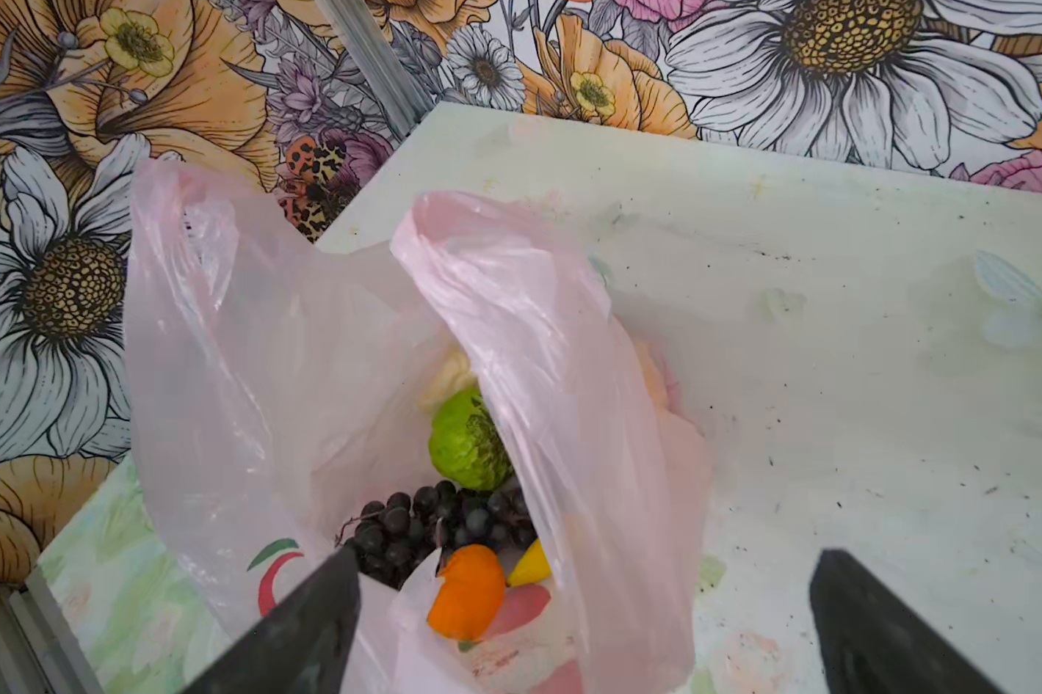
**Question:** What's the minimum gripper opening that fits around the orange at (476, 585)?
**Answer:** It measures about 40 millimeters.

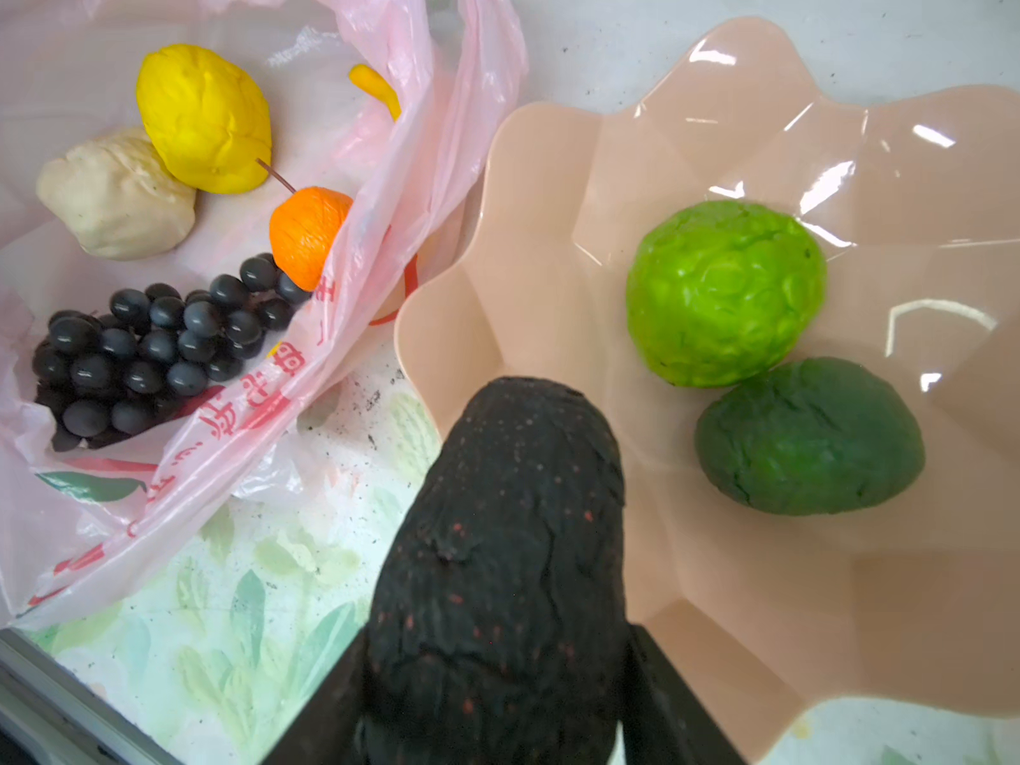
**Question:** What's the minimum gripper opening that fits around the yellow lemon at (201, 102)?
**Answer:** It measures about 68 millimeters.

